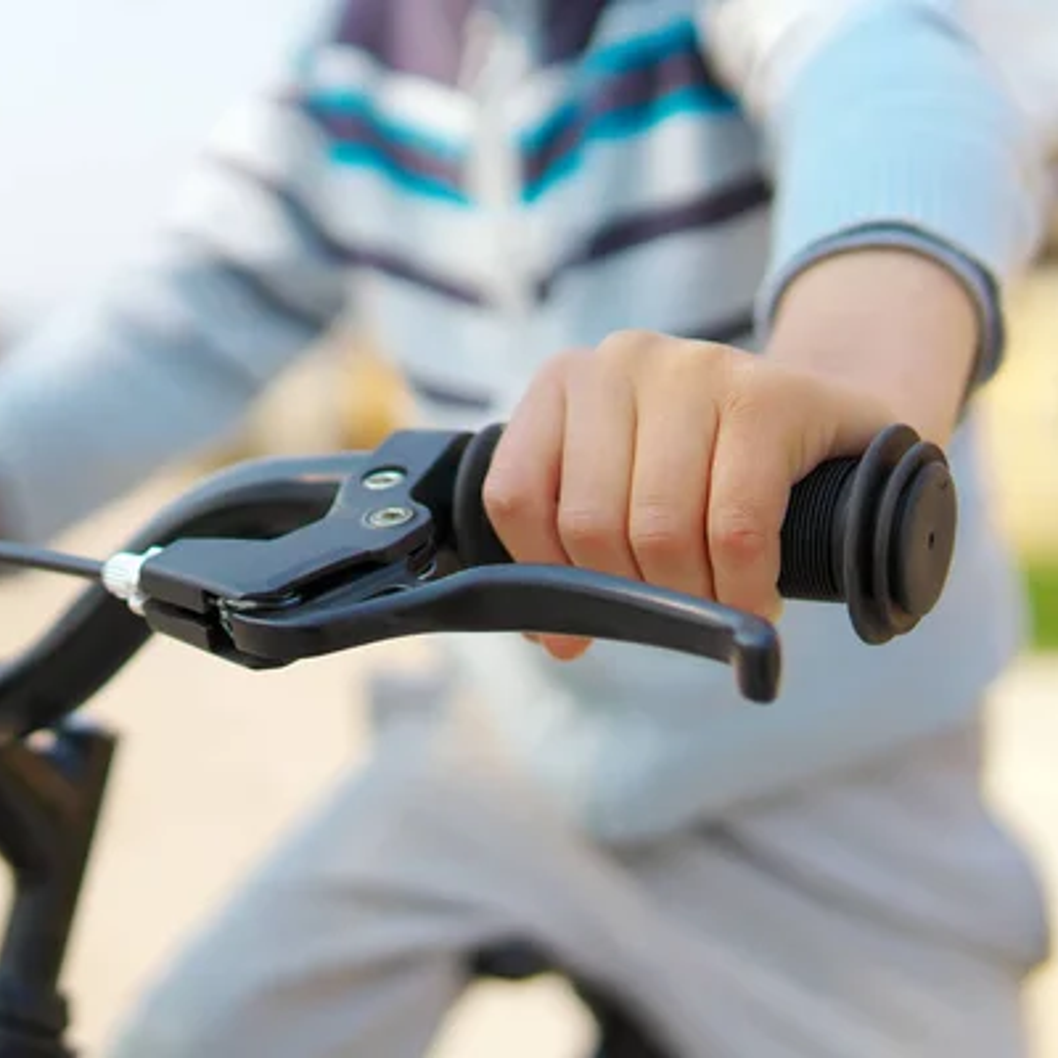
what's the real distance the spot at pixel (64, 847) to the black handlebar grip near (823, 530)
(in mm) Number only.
269
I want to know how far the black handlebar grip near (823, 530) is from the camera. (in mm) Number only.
557
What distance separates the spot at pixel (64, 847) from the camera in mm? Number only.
749
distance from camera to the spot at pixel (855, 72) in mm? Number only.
756
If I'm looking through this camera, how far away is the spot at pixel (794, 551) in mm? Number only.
562
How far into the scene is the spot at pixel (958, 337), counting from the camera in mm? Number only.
681
